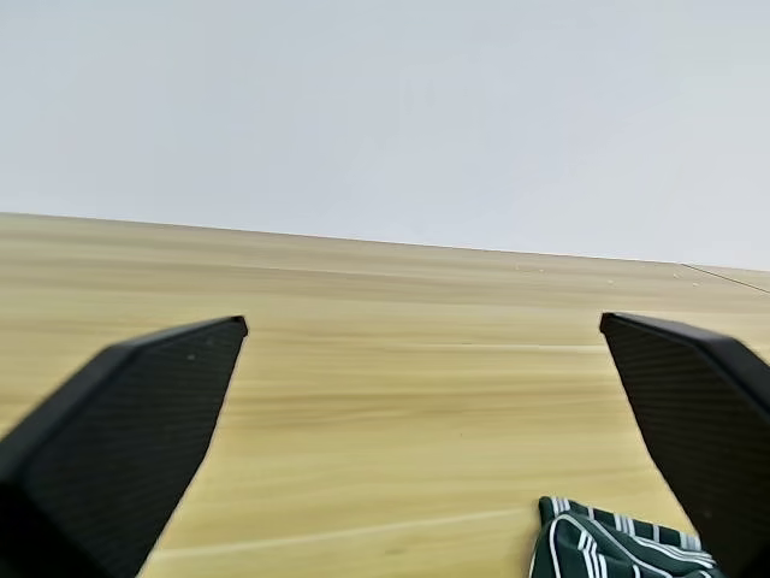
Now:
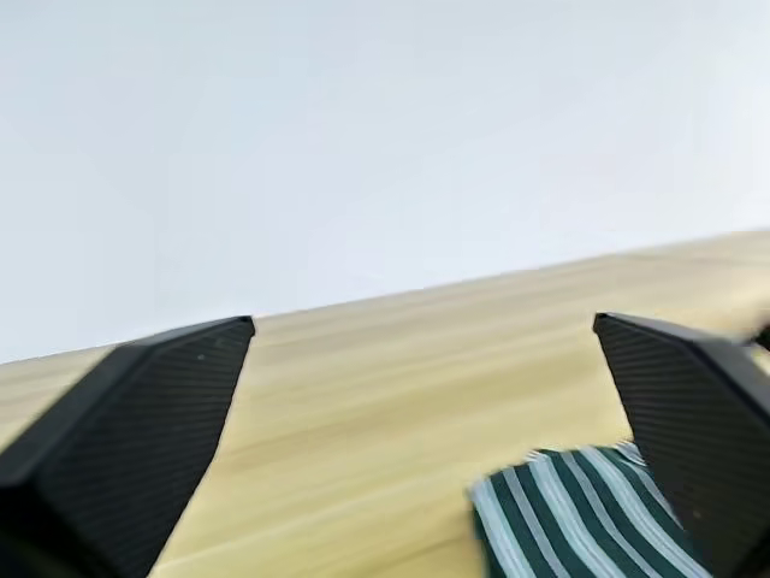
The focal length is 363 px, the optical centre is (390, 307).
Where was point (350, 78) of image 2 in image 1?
out of view
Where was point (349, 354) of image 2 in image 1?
[422, 329]
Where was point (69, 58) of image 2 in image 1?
out of view
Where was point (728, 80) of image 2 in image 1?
out of view
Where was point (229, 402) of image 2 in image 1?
on the gripper
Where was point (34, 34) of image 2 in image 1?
out of view
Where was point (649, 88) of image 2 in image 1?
out of view
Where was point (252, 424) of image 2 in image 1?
[316, 391]
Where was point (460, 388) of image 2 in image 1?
[563, 413]
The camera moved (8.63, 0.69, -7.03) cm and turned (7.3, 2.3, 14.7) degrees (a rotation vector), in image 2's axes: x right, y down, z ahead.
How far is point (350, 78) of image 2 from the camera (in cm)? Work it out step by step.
In image 1: out of view, so can't triangulate
Depth by eye ≈ 56.0 cm
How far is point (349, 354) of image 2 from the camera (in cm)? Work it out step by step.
In image 1: (422, 329)
Lens distortion: small
Corrected for the turn = (422, 329) rotated by (-7.3, -2.3, -14.7) degrees = (418, 368)
Shift in x = 418 − 349 = 69 px
Pixels from centre = 418 − 390 = 28 px
Depth = (focal length × move right − pixels from centre × move ahead) ÷ shift = (363 × 8.63 − 28 × (-7.03)) ÷ 69 = (3132.69 − (-196.84)) ÷ 69 = 3329.53 ÷ 69 = 48.3 cm
